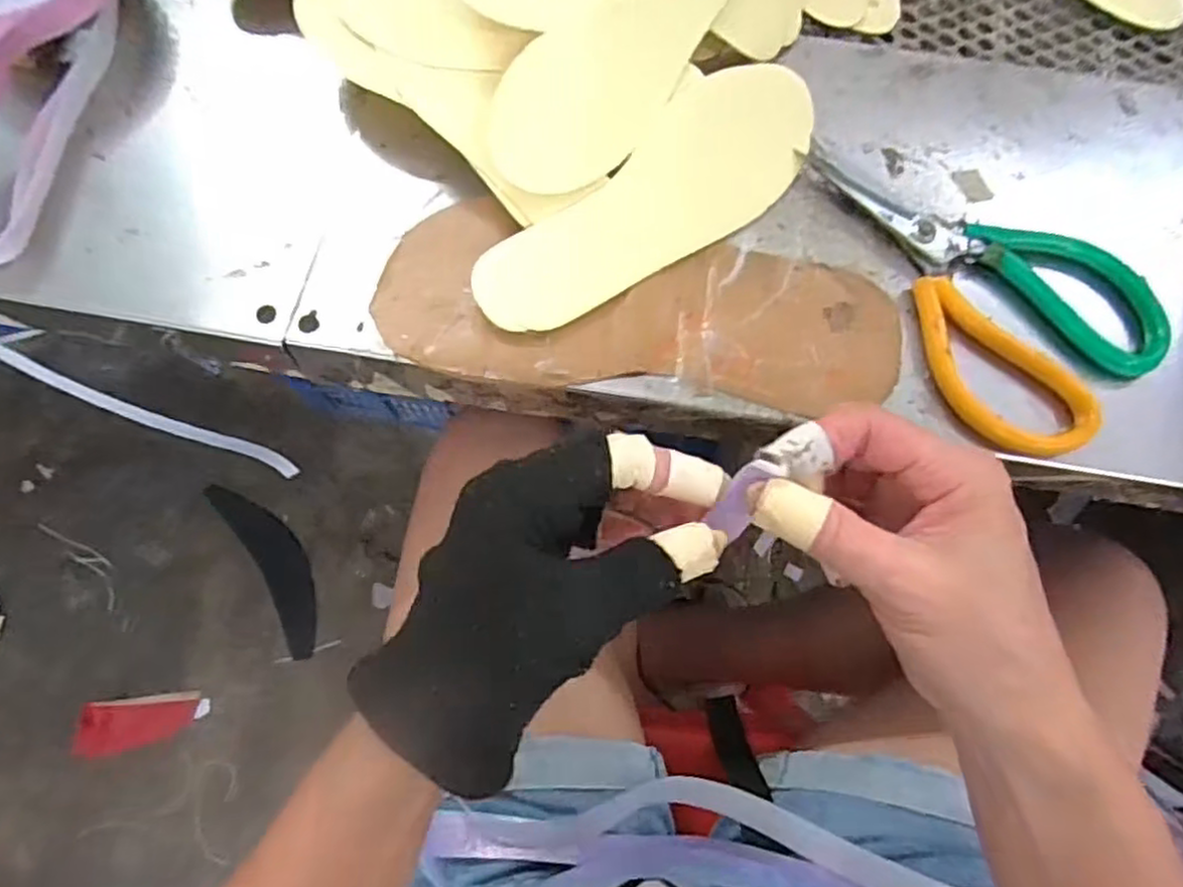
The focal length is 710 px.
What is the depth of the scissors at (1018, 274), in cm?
34.1
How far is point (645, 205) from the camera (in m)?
0.354
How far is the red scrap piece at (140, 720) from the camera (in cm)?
99.2
